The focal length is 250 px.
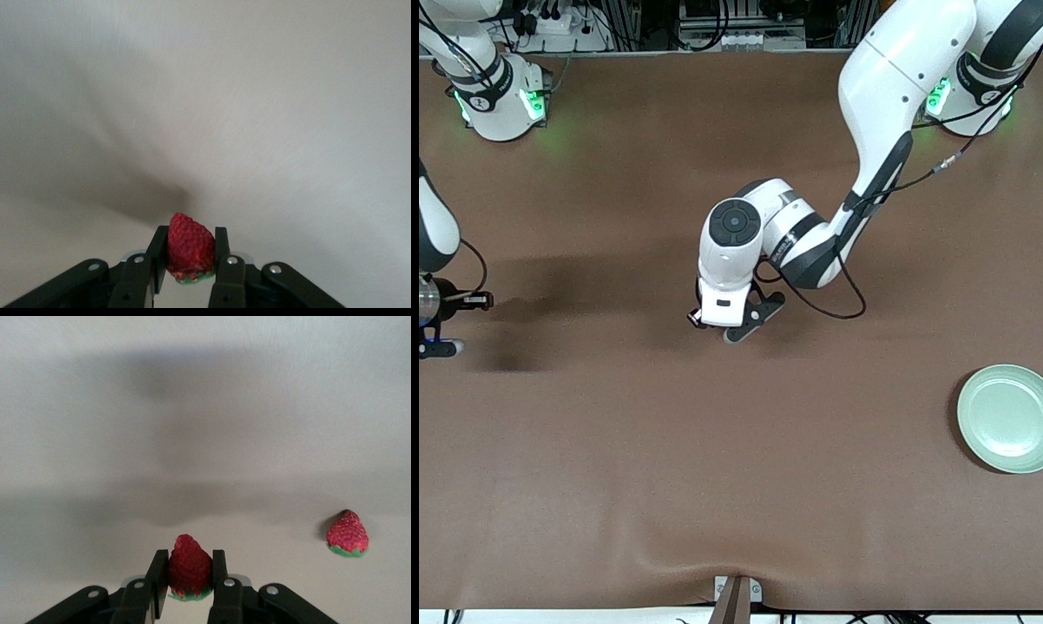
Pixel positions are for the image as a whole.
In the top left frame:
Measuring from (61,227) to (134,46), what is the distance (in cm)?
13.6

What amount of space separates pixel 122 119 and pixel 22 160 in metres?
0.073

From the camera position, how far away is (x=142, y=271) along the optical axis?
4.24 inches

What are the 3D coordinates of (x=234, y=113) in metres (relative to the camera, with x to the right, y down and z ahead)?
(0.019, -0.030, 0.174)

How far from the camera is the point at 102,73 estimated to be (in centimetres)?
16.0

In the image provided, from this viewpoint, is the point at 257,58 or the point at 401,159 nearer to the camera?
the point at 257,58

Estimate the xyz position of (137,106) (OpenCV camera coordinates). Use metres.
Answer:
(-0.047, -0.033, 0.167)

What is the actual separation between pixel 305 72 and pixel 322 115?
0.034m

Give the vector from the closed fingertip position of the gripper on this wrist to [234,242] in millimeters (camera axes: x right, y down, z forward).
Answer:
(31, 5, 30)

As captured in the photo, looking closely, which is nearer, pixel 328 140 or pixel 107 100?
pixel 107 100

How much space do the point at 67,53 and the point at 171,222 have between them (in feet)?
0.409

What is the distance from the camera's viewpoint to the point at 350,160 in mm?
190

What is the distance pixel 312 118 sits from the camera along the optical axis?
181 mm

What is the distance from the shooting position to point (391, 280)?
0.217 metres

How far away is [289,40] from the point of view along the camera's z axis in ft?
0.551

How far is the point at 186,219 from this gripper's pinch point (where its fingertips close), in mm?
33

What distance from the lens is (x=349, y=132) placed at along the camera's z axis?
7.31 inches

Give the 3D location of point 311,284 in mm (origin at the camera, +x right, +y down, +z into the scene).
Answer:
(42, 52, 100)

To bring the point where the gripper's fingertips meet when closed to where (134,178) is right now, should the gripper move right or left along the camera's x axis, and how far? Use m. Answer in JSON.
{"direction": "left", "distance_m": 0.041}

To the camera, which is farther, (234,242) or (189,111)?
(234,242)

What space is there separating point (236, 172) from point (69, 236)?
13.0 centimetres

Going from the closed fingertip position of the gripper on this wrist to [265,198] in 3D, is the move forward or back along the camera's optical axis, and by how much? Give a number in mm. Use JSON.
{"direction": "forward", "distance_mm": 25}

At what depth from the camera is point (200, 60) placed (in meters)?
0.165

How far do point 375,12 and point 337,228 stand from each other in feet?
0.527

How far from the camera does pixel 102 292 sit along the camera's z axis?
0.106m
